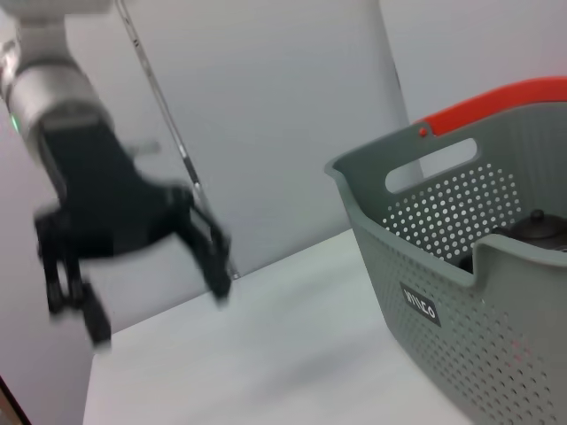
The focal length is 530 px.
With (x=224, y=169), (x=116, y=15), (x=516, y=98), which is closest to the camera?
(x=516, y=98)

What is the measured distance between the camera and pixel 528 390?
323 mm

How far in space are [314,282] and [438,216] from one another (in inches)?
8.35

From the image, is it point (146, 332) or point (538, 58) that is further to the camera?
point (146, 332)

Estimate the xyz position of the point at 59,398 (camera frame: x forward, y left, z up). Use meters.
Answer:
(0.864, 0.365, -0.294)

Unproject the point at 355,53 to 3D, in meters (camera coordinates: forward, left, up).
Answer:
(0.789, -0.098, 0.236)

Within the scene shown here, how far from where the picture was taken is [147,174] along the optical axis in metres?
0.778

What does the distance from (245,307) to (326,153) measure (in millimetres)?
267

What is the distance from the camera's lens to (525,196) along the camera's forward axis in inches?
23.72

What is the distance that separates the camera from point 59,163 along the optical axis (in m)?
0.397

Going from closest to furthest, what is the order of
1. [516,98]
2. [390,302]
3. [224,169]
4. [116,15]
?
[390,302]
[516,98]
[116,15]
[224,169]

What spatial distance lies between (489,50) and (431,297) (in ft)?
1.225

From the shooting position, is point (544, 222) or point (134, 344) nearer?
point (544, 222)

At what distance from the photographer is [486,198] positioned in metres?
0.601

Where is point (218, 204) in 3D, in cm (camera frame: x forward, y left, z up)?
(81.4, 10.7, 1.5)

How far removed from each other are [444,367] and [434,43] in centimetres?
45.3

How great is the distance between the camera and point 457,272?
33.3cm

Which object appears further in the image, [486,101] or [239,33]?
[239,33]

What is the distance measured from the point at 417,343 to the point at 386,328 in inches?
4.47

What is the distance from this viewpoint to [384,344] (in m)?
0.558

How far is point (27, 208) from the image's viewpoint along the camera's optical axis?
0.761m

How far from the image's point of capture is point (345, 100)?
31.82 inches

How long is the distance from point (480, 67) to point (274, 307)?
1.302 feet
